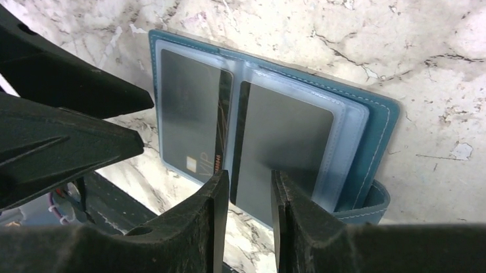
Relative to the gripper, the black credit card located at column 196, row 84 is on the left.
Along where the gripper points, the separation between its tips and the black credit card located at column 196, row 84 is 56 mm.
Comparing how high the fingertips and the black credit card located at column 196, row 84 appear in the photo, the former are lower.
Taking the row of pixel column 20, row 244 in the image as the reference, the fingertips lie above it.
